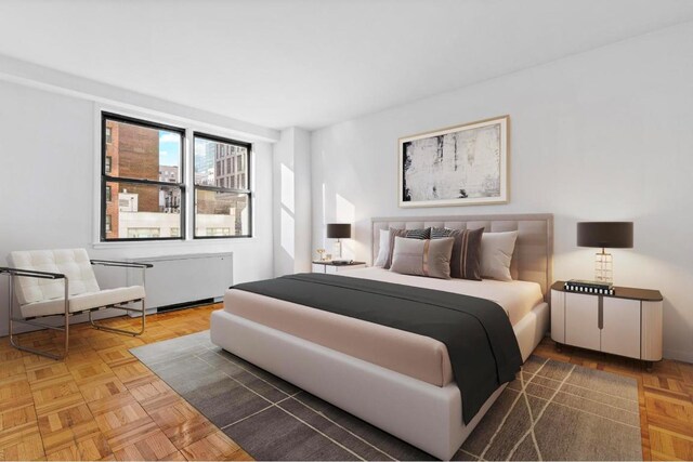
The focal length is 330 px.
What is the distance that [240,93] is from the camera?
4109 millimetres

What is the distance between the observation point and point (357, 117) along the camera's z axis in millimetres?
4977

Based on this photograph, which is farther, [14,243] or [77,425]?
[14,243]

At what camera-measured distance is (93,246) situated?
3.94m

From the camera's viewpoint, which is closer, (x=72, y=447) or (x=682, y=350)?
(x=72, y=447)

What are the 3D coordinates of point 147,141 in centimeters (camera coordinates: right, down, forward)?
(-273, -124, 451)

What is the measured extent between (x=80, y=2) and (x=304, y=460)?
11.3ft

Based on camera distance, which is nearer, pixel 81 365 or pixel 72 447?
pixel 72 447

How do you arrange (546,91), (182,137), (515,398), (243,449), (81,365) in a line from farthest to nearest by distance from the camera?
(182,137), (546,91), (81,365), (515,398), (243,449)

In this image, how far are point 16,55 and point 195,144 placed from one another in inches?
80.6

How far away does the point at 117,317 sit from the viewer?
13.4 ft

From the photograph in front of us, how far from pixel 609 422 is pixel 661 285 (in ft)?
5.34

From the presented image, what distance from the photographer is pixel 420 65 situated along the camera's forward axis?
338 centimetres

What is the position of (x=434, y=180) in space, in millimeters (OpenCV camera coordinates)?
(1112, -641, 4133)

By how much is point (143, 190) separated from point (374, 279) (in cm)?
343

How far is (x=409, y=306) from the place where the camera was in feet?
6.89

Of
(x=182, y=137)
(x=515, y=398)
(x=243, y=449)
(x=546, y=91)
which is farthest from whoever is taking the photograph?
(x=182, y=137)

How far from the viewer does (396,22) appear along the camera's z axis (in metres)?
2.68

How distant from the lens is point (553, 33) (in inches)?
111

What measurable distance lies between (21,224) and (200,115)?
2417mm

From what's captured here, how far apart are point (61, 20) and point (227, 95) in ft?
5.66

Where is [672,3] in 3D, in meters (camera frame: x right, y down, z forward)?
(2.47, -1.72, 2.48)

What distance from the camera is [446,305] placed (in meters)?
2.10
